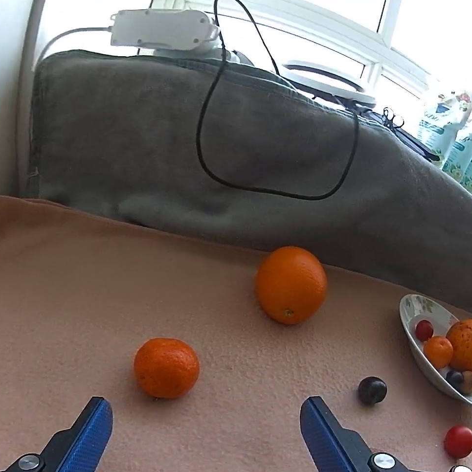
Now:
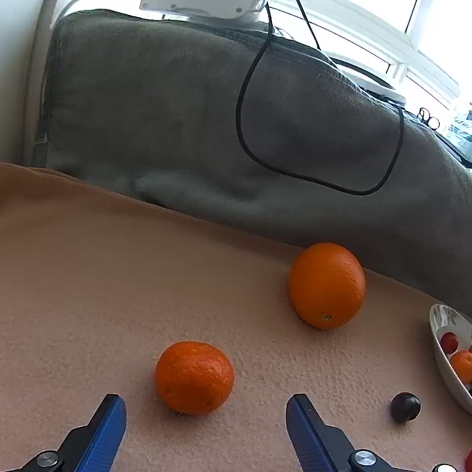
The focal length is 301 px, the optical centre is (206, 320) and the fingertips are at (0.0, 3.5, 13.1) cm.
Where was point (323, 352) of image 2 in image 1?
[289, 344]
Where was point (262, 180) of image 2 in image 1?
[229, 195]
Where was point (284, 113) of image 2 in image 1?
[241, 132]
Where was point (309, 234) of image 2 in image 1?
[276, 239]
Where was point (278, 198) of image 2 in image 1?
[244, 210]
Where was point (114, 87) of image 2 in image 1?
[93, 122]
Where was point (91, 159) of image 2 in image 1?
[77, 187]
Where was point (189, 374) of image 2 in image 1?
[158, 362]
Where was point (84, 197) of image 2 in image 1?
[73, 222]
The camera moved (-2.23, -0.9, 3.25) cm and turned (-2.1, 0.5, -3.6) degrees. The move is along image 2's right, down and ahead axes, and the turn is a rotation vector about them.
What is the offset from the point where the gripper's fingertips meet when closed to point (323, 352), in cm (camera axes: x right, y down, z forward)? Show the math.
In image 1: (289, 344)
Lens distortion: too large to triangulate
Depth ≈ 21.5 cm
Right of the camera ≈ 8.8 cm
Down from the camera ≈ 2.4 cm
Offset = (right, down, depth) - fingertips = (8.8, 2.4, 21.5) - (0.0, 3.5, 13.1) = (8.8, -1.1, 8.4) cm
Between the fingers? no
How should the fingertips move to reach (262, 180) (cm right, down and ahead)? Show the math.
In image 1: (229, 195)
Lens distortion: too large to triangulate
Depth ≈ 24.9 cm
Right of the camera ≈ 5.1 cm
Down from the camera ≈ -12.7 cm
Offset = (right, down, depth) - fingertips = (5.1, -12.7, 24.9) - (0.0, 3.5, 13.1) = (5.1, -16.2, 11.8) cm
Between the fingers? no
